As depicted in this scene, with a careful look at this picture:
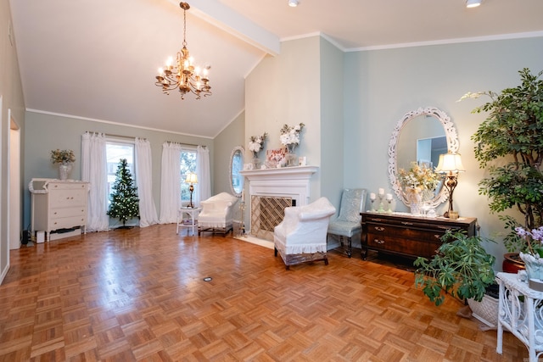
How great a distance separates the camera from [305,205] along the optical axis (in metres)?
3.92

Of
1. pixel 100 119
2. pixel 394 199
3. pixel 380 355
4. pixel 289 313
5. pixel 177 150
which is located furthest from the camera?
pixel 177 150

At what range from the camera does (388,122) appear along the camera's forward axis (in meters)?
4.19

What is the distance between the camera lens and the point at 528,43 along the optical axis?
3.15 meters

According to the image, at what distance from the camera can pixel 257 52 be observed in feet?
17.0

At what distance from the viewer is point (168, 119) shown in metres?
6.72

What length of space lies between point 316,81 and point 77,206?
557 cm

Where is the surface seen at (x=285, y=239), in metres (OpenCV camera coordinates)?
(0.19, 0.80, 3.38)

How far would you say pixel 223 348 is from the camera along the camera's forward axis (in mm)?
1756

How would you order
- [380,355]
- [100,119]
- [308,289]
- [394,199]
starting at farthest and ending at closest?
[100,119] > [394,199] > [308,289] > [380,355]

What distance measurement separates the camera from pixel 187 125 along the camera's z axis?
727 cm

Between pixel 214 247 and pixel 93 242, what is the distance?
2.44 meters

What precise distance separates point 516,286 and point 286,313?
64.9 inches

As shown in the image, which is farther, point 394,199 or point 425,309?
point 394,199

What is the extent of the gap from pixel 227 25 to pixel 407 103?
3.11 m

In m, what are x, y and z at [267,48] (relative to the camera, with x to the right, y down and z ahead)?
(-0.07, -2.43, 4.55)

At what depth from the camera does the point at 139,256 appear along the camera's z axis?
3.92m

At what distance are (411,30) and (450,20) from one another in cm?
49

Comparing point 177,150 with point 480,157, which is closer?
point 480,157

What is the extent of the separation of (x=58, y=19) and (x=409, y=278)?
20.0 ft

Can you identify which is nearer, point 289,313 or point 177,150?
point 289,313

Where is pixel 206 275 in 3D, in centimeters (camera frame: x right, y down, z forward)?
(-82, 119, 314)

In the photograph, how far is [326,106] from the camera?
425 cm
